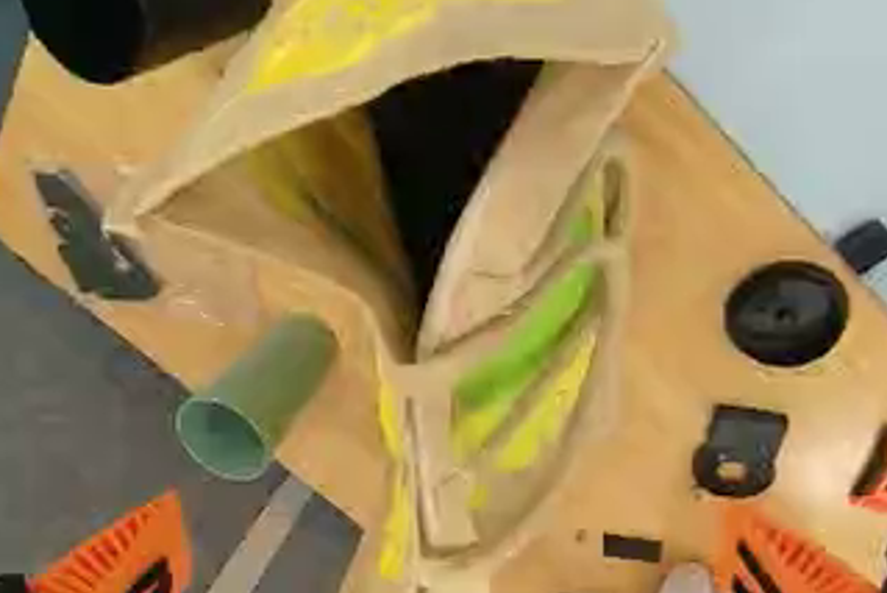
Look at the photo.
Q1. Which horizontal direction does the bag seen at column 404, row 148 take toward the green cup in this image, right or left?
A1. left

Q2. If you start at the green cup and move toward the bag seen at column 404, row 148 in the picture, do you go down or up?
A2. up

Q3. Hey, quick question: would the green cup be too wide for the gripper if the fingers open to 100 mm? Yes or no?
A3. no

